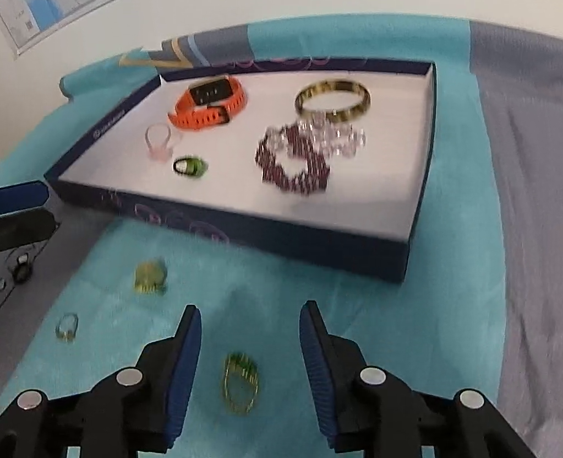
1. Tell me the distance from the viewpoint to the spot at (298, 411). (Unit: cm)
12 centimetres
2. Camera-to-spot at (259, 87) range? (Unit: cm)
30 centimetres
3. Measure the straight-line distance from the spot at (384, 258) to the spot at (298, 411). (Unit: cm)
7 centimetres
